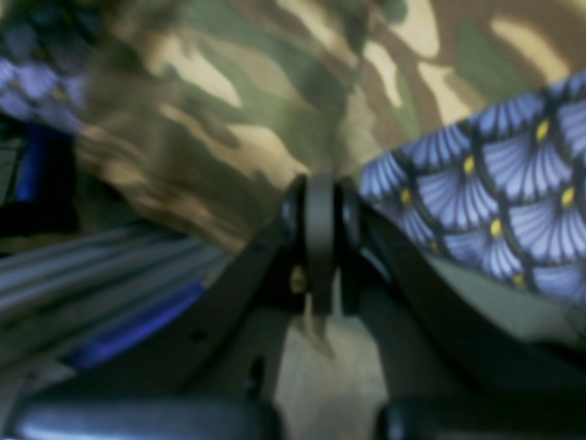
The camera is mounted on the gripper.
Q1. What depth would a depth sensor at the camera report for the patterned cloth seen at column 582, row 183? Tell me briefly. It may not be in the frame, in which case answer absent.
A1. 11 centimetres from the camera.

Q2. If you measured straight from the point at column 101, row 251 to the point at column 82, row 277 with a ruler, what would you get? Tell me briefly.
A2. Best guess: 4 centimetres.

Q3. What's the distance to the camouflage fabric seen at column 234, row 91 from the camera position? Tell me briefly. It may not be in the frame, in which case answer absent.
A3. The depth is 15 centimetres.

